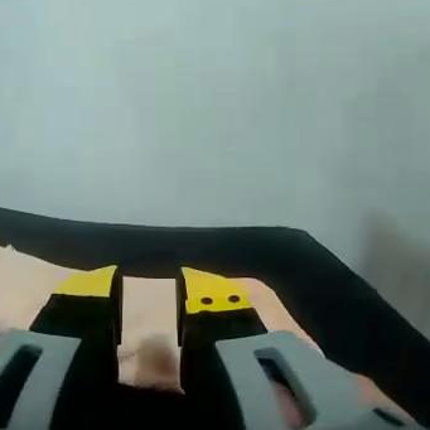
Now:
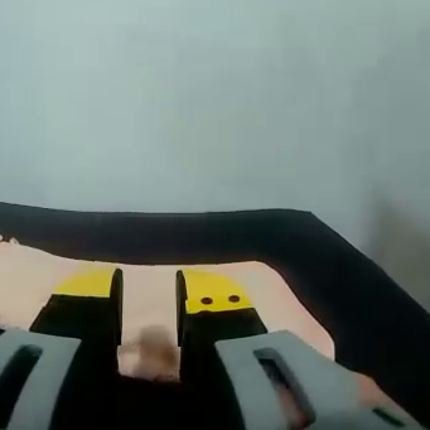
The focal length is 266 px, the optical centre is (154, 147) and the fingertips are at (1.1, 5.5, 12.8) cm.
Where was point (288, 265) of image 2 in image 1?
[280, 282]
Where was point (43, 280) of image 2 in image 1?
[38, 287]
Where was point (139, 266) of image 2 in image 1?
[135, 278]
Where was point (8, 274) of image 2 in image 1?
[1, 277]
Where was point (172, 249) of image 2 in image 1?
[168, 262]
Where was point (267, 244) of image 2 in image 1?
[261, 260]
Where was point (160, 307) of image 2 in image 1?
[158, 316]
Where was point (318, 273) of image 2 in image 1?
[310, 290]
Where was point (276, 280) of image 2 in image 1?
[270, 295]
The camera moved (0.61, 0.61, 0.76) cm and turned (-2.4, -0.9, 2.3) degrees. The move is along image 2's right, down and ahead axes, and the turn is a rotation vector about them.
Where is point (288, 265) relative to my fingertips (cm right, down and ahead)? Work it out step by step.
Same point in image 1: (280, 282)
Lens distortion: too large to triangulate
Depth by eye ≈ 25.0 cm
Right of the camera ≈ 15.0 cm
Down from the camera ≈ 13.2 cm
Offset = (right, down, depth) - fingertips = (15.0, 13.2, 25.0) - (1.1, 5.5, 12.8) = (13.9, 7.7, 12.2) cm
Would closing now pinch that exact spot? no
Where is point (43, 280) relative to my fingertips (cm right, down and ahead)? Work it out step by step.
Same point in image 1: (38, 287)
Lens distortion: too large to triangulate
Depth by eye ≈ 22.5 cm
Right of the camera ≈ -11.1 cm
Down from the camera ≈ 13.3 cm
Offset = (right, down, depth) - fingertips = (-11.1, 13.3, 22.5) - (1.1, 5.5, 12.8) = (-12.2, 7.8, 9.7) cm
Would closing now pinch that exact spot? no
